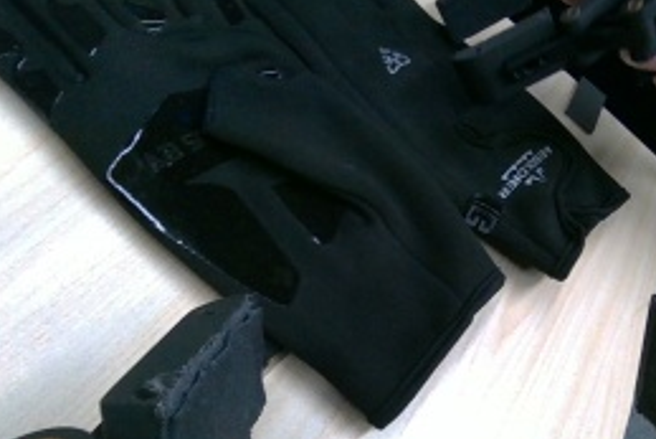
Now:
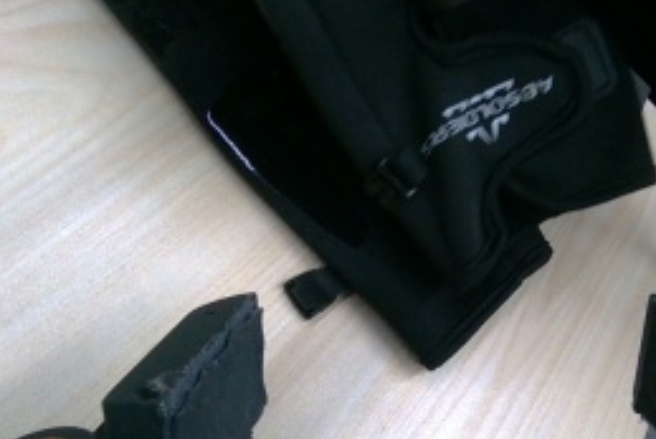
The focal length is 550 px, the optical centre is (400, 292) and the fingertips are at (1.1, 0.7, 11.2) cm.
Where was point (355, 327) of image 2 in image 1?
[290, 389]
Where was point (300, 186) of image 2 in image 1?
[217, 242]
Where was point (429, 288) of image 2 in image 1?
[372, 337]
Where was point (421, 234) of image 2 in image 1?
[360, 280]
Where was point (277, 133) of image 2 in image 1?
[188, 185]
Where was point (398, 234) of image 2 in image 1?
[335, 283]
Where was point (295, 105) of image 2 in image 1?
[209, 151]
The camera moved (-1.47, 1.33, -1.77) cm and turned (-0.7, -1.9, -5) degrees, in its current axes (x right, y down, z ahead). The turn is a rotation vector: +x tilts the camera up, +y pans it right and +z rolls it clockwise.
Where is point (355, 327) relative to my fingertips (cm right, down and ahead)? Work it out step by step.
Same point in image 1: (290, 389)
Lens distortion: small
Without the rotation = (290, 389) rotated by (0.7, 1.9, 5) degrees = (301, 372)
Parallax in x = 301 - 355 = -54 px
Pixels from centre = 301 - 400 = -99 px
Depth = (focal length · move right - pixels from centre · move ahead) / parallax = (550 · (-1.47) - (-99) · (-1.77)) / (-54) = (-808.5 - 175.23) / (-54) = -983.73 / (-54) = 18.2 cm
Right of the camera = (x - centre x) · depth / focal length = (355 - 400) · 18.2 / 550 = -1.5 cm
Down from the camera = (y - centre y) · depth / focal length = (327 - 292) · 18.2 / 550 = 1.2 cm
From the fingertips = (right, down, depth) - fingertips = (-1.5, 1.2, 18.2) - (1.1, 0.7, 11.2) = (-2.6, 0.5, 7.0) cm
Between the fingers? no
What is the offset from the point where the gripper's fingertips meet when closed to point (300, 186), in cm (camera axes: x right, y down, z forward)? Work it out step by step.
Same point in image 1: (217, 242)
Lens distortion: small
Without the rotation = (217, 242) rotated by (0.7, 1.9, 5) degrees = (242, 221)
Parallax in x = 242 - 300 = -58 px
Pixels from centre = 242 - 400 = -158 px
Depth = (focal length · move right - pixels from centre · move ahead) / parallax = (550 · (-1.47) - (-158) · (-1.77)) / (-58) = (-808.5 - 279.66) / (-58) = -1088.16 / (-58) = 18.8 cm
Right of the camera = (x - centre x) · depth / focal length = (300 - 400) · 18.8 / 550 = -3.4 cm
Down from the camera = (y - centre y) · depth / focal length = (186 - 292) · 18.8 / 550 = -3.6 cm
From the fingertips = (right, down, depth) - fingertips = (-3.4, -3.6, 18.8) - (1.1, 0.7, 11.2) = (-4.5, -4.3, 7.6) cm
Between the fingers? no
